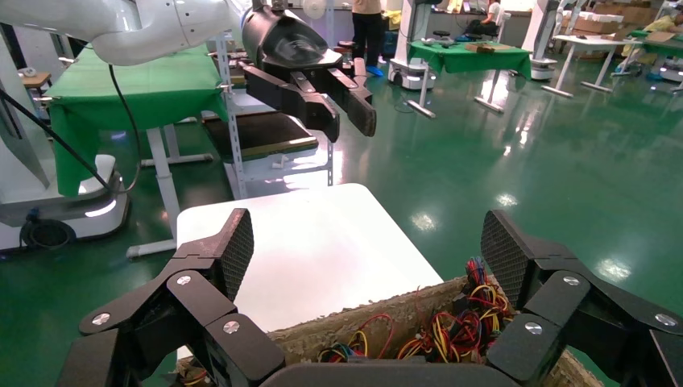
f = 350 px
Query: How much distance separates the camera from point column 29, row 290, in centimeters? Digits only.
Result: 149.8
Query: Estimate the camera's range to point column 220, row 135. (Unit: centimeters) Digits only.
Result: 177.6
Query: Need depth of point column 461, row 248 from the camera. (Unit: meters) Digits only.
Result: 1.799
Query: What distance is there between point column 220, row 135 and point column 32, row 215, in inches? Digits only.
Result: 35.5
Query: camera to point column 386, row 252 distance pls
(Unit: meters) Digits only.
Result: 0.819
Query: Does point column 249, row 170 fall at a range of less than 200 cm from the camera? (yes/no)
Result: yes
